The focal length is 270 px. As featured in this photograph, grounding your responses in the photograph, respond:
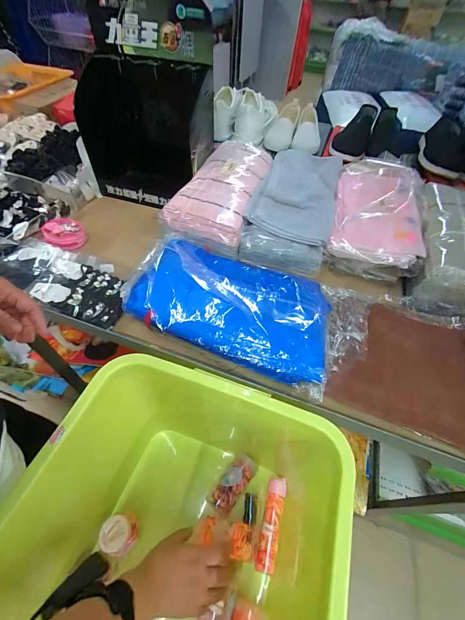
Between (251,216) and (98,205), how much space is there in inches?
18.94

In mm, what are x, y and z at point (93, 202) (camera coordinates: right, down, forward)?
(-398, -308, 778)

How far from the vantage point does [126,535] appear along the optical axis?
1.594ft

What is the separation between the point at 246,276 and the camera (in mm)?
534

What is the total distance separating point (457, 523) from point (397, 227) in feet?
2.822

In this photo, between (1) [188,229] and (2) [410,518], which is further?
(2) [410,518]

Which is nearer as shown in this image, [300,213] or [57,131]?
[300,213]

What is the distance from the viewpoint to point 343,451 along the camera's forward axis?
1.168 ft

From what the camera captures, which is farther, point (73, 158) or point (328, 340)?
point (73, 158)

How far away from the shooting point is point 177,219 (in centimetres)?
57.5

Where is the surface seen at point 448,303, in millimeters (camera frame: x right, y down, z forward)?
(412, -12, 519)

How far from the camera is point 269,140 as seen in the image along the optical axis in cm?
78.8

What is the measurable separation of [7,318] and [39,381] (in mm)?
718

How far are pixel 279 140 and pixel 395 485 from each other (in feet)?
3.564

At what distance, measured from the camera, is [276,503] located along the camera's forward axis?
0.542m

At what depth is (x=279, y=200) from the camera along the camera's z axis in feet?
2.005

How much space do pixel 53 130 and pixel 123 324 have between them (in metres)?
0.726

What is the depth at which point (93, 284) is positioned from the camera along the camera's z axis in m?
0.547

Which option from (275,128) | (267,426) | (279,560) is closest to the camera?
(267,426)

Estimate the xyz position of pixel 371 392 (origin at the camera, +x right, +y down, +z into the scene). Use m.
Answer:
(0.224, 0.134, 0.440)

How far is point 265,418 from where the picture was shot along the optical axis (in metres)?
0.429

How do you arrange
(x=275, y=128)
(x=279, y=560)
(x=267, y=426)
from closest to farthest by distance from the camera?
(x=267, y=426) < (x=279, y=560) < (x=275, y=128)

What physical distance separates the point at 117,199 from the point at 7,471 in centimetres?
68.6
